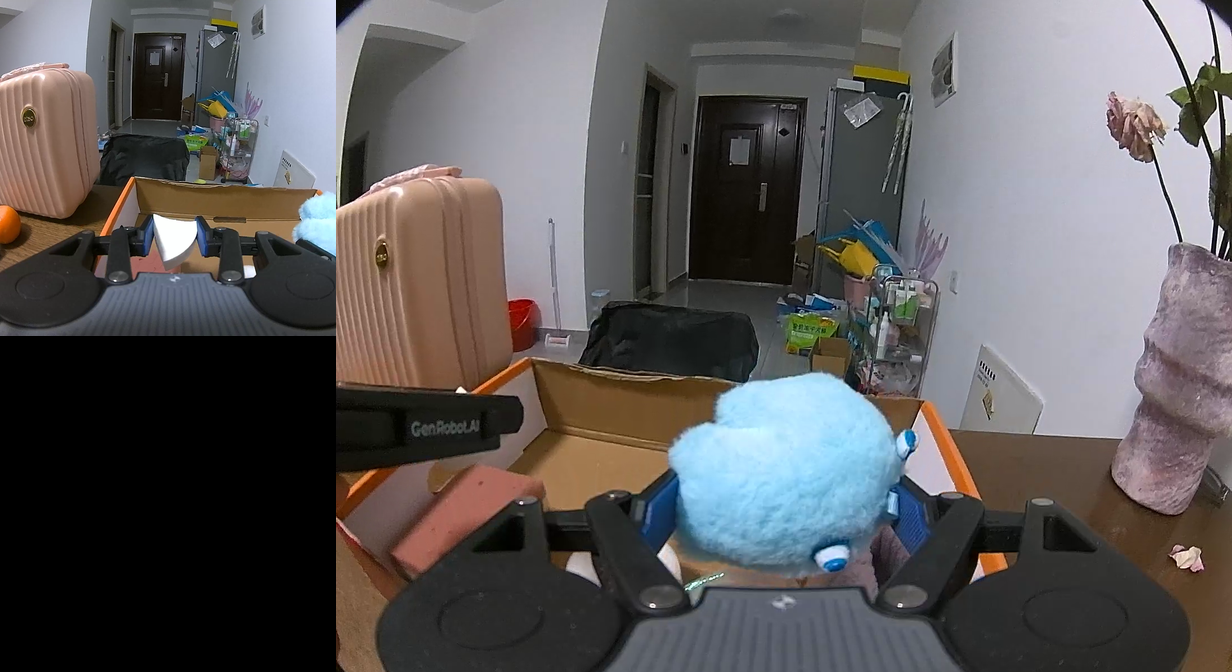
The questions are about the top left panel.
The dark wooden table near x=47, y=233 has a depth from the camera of 0.255 m.
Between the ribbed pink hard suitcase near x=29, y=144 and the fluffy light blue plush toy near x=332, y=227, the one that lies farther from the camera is the ribbed pink hard suitcase.
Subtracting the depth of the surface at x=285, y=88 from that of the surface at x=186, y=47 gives 2.573 m.
